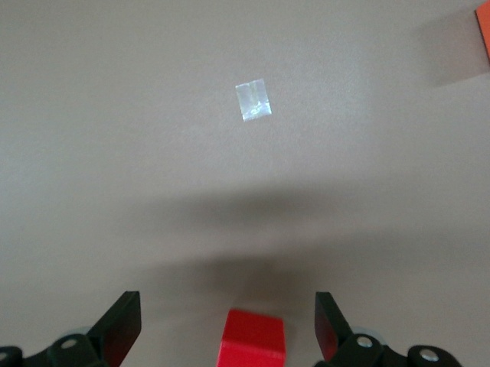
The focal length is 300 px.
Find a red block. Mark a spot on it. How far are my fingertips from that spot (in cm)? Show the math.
Where the fingertips would meet: pixel (228, 298), depth ~ 16.4 cm
Red block: pixel (253, 339), depth ~ 22.7 cm
Ahead = object depth - fingertip depth = 22.7 - 16.4 = 6.3 cm
Right of the fingertips ~ 1.5 cm
Down from the fingertips ~ 5.6 cm
Distance = sqrt(ahead**2 + right**2 + down**2) = sqrt(6.3**2 + 1.5**2 + 5.6**2) = 8.6 cm
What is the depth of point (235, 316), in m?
0.254
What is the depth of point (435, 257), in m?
0.249
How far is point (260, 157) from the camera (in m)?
0.247
